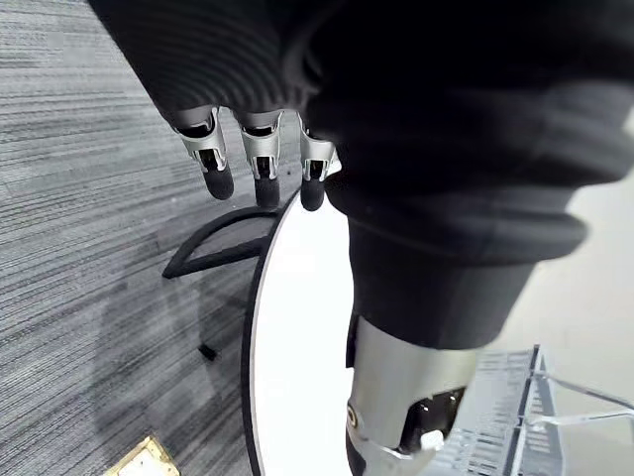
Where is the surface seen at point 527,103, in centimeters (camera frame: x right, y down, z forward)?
(3.2, -2.3, 4.7)

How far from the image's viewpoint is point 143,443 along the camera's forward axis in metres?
0.540

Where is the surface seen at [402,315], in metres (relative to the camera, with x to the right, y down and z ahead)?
(0.016, 0.014, 0.062)

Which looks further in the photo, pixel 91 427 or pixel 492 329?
pixel 91 427

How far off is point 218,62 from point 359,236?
0.050 m

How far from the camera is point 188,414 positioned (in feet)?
1.962

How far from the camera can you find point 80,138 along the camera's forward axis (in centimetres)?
58.0

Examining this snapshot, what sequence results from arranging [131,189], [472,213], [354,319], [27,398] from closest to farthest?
[472,213], [354,319], [27,398], [131,189]

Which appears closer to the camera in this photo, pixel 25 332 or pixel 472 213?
pixel 472 213

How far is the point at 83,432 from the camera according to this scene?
49.1 cm

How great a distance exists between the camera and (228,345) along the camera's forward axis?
67.9cm

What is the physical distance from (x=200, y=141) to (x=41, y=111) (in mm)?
650

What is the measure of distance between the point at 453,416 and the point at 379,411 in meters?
0.017

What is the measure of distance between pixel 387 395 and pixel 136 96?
82.2 centimetres

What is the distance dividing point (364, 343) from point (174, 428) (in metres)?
0.666

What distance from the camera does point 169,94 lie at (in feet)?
0.283

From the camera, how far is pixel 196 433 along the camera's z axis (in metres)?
0.599

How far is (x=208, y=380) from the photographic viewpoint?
63.5cm

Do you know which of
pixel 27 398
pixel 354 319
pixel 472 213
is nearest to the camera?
pixel 472 213

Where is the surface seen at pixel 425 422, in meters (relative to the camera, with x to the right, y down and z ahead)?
(0.023, 0.041, 0.071)

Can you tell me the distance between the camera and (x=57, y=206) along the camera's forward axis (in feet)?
1.753

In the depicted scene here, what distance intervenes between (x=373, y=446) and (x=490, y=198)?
68 millimetres
